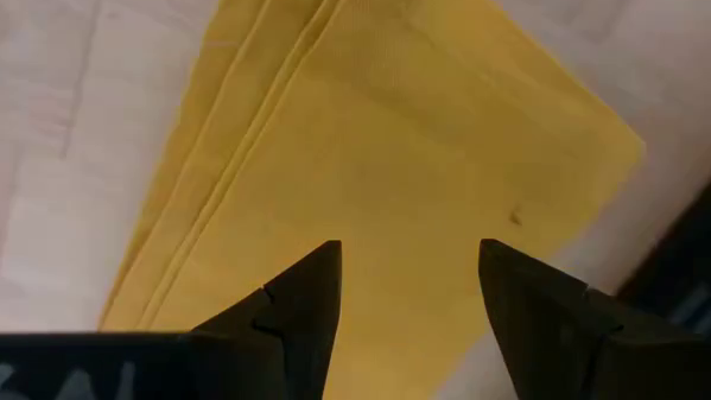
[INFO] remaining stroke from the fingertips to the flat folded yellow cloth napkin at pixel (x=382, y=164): 0.02 m
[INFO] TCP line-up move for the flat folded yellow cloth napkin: 0.01 m to the left, 0.02 m up
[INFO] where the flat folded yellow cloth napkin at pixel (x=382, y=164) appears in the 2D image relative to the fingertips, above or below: above
